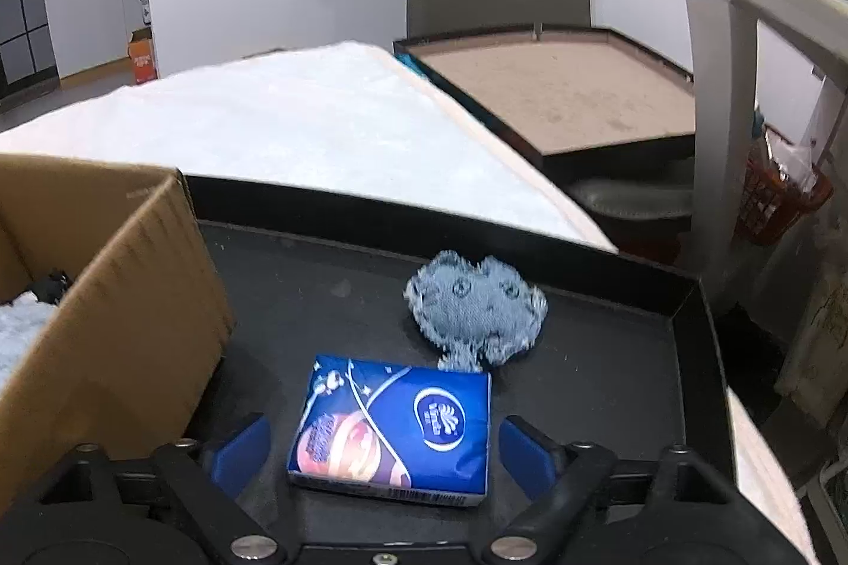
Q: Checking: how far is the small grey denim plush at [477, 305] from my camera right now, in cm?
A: 19.7 cm
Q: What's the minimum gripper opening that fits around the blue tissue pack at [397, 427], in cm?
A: 7.0 cm
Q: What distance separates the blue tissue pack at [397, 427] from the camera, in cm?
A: 15.6 cm
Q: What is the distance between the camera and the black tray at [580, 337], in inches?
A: 8.2 in
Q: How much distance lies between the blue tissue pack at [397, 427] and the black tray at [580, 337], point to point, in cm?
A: 11.2 cm
